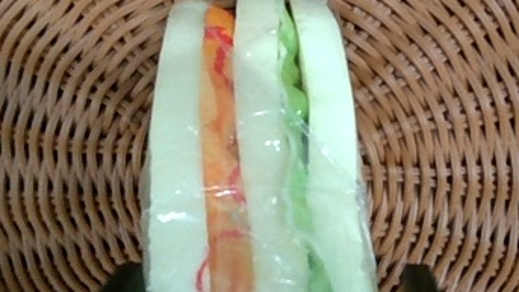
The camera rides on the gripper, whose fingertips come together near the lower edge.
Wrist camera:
Operator: Is the sandwich at pixel (261, 212) less than 7cm from the gripper's fingertips? Reply YES or NO.
Robot: YES
